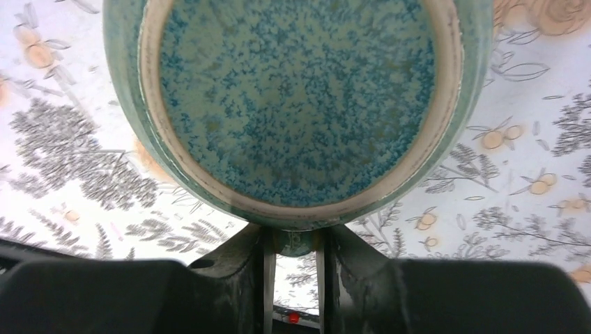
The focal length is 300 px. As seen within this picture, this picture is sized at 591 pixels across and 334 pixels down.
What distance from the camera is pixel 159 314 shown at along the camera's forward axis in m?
0.033

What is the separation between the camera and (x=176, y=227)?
201 millimetres

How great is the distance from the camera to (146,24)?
68 mm

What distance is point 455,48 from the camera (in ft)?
0.231

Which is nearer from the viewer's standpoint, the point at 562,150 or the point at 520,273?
the point at 520,273

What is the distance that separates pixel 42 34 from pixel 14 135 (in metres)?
0.066

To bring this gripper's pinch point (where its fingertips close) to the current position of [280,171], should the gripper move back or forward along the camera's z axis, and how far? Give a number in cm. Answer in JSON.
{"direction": "back", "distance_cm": 6.4}

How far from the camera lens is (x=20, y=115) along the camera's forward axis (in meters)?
0.165

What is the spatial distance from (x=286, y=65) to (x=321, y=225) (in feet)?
0.161

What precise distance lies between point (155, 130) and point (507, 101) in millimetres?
166

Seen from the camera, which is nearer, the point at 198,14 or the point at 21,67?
the point at 198,14

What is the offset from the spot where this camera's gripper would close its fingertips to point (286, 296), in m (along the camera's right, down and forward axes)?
(-0.008, 0.078, 0.081)

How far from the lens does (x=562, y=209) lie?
185 millimetres

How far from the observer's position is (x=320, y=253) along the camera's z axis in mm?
122

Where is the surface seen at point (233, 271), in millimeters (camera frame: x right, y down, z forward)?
(-14, 21, 63)

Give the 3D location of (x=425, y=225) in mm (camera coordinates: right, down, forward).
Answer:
(82, 36, 194)

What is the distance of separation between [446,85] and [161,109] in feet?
0.236

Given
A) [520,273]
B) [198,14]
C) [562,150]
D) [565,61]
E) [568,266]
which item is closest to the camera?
[520,273]

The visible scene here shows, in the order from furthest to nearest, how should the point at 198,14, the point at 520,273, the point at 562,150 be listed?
1. the point at 562,150
2. the point at 198,14
3. the point at 520,273

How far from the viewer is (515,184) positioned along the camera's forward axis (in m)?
0.178

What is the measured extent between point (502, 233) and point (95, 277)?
22.8 centimetres

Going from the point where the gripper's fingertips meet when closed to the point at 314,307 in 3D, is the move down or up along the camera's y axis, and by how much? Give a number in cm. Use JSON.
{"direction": "down", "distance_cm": 9.0}

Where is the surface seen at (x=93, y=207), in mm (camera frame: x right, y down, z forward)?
(-133, 24, 195)

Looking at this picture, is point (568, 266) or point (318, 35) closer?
point (318, 35)

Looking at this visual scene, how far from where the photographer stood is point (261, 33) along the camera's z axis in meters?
0.069

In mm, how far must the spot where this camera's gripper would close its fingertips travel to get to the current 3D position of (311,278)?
94

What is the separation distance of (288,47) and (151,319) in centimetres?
6.1
